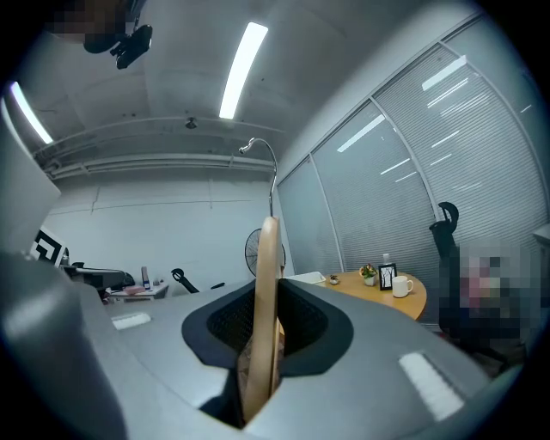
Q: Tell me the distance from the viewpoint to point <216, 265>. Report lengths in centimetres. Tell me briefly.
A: Maybe 196cm.
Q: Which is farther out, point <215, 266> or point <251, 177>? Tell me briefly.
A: Point <251, 177>, I'd say.
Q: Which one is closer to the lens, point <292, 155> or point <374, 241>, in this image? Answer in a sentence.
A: Point <374, 241> is closest.
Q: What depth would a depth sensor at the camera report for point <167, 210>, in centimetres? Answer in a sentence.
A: It's about 184cm away.
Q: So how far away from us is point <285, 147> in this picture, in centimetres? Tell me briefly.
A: 218cm or so.
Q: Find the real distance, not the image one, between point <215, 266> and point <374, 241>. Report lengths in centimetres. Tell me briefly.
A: About 219cm apart.
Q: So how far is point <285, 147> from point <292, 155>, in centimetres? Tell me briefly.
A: approx 28cm
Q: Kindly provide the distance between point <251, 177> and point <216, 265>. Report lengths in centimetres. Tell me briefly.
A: About 183cm.
